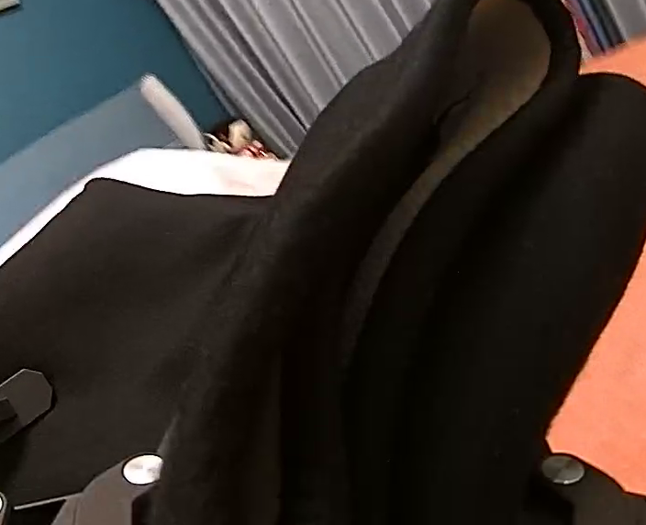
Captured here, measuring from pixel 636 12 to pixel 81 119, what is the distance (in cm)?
183.3

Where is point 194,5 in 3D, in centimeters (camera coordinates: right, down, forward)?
(-55.1, -106.6, 214.5)

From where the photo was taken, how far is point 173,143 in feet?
6.51

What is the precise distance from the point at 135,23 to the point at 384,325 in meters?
2.41

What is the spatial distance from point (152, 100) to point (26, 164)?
582 mm

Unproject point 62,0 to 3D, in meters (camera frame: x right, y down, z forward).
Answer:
(-1.045, -1.004, 1.877)

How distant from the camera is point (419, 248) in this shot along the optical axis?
8.7cm

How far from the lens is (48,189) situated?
161.8cm

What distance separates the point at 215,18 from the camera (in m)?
2.14

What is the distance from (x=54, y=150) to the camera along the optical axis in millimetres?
1677

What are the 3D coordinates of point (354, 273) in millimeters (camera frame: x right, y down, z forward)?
(5, 2, 87)

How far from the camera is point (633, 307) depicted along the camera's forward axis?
0.46 meters

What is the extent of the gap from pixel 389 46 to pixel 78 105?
1.15 meters

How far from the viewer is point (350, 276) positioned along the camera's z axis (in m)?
0.09

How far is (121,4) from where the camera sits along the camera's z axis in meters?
2.09

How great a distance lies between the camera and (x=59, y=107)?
1799 mm

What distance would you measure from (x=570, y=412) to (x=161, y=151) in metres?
1.03

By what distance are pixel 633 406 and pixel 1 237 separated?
63.77 inches
